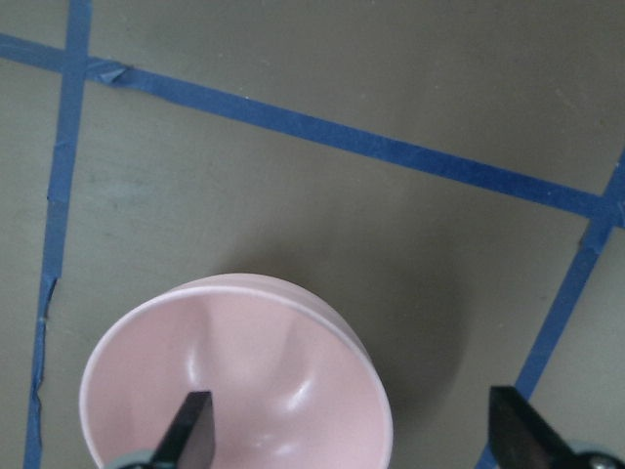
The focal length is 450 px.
**For the log: distance between the spot at pixel [562, 232] and the bowl at [245, 391], in m?**
0.165

**Distance of the spot at pixel [132, 434] from the lens, in m?**
0.194

**Find out if the spot at pixel [82, 252] is farther than 0.15m from the camera
Return a boolean.**
true

**How far from the camera would you say the bowl at [245, 391] is, in m?**
0.227

**Tell me how far into the scene the spot at pixel [380, 286] sits, measured from the camera. Measure in m.**
0.208

**Estimate how far from the lens the spot at pixel [562, 232] is. Measure in m.**
0.194

**Report the depth value at the spot at pixel [519, 319]. Measure in m.**
0.207

